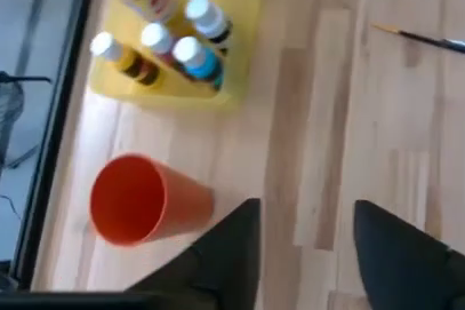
**Question:** I need the approach-axis distance from the fingertips to the red cup. (in mm) Format: JSON
**Answer:** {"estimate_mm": 270}

**Question:** How far laterally do the gripper fingers have to travel to be aligned with the red cup, in mm? Format: JSON Use signs: + is right.
**Answer:** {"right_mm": -145}

